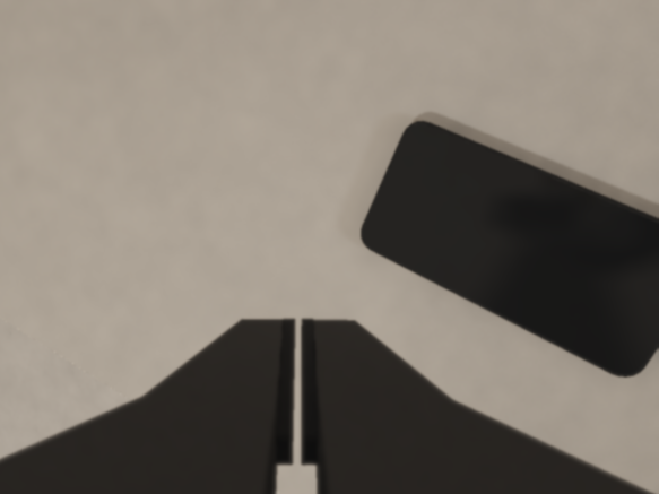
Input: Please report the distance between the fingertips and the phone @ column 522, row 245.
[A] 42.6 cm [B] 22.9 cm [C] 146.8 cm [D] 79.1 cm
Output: [B] 22.9 cm
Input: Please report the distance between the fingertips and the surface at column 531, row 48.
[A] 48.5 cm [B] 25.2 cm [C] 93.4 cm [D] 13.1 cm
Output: [B] 25.2 cm
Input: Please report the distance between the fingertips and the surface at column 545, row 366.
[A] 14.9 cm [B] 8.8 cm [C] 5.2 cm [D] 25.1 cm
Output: [D] 25.1 cm
